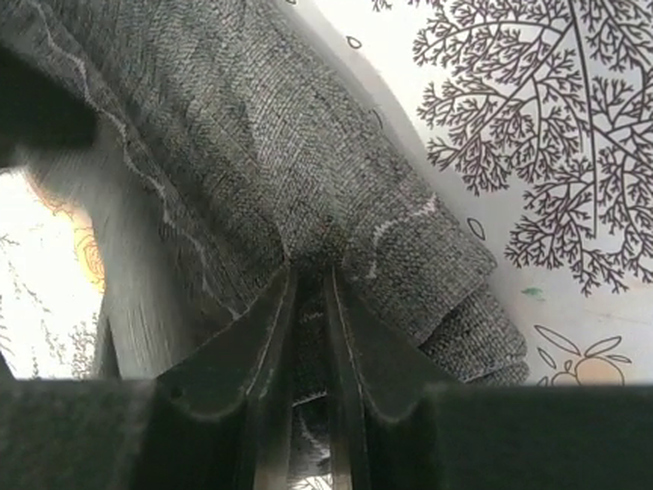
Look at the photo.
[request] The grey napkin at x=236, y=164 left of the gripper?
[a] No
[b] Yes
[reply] b
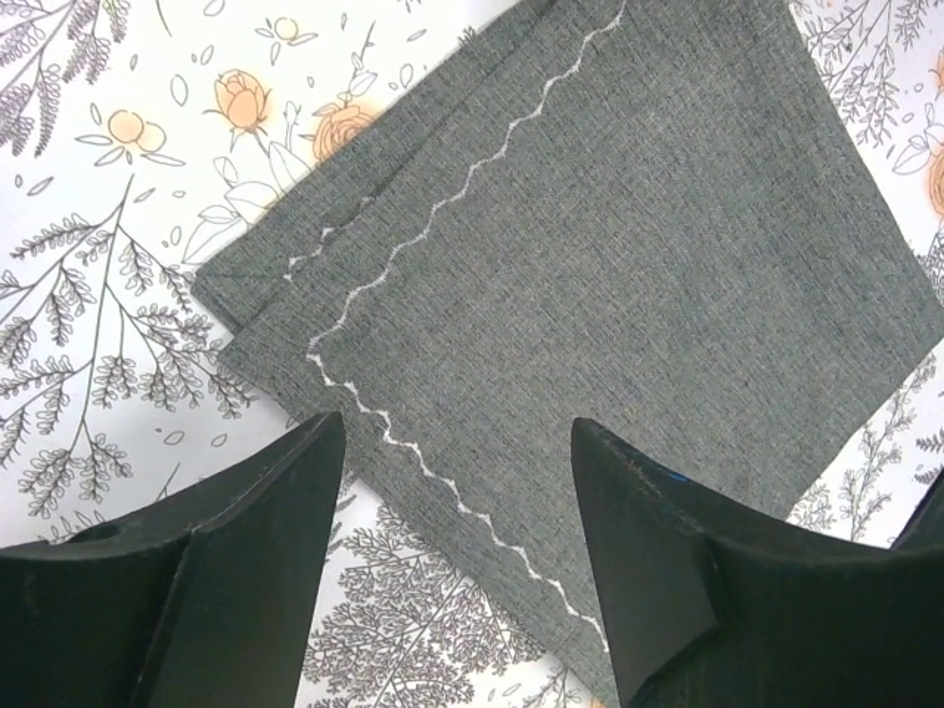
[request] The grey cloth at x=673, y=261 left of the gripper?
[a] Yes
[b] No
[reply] b
